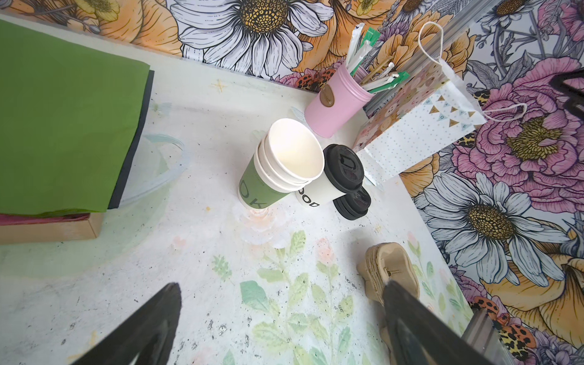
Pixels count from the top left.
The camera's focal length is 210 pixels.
(1) 15 centimeters: is the coffee at pixel (x=334, y=181) farther than that from the camera?
Solution: yes
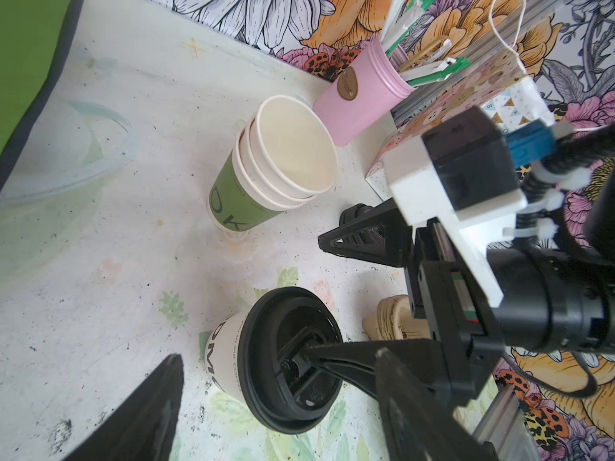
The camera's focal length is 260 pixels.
(2) 15 centimeters: is the coffee at pixel (x=220, y=359) farther than that from the camera?
Solution: yes
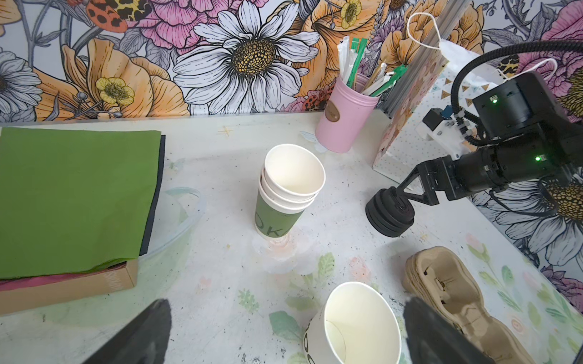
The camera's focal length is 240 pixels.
(3) 70 centimeters: is point (x=224, y=342) farther than that from the camera?
Solution: no
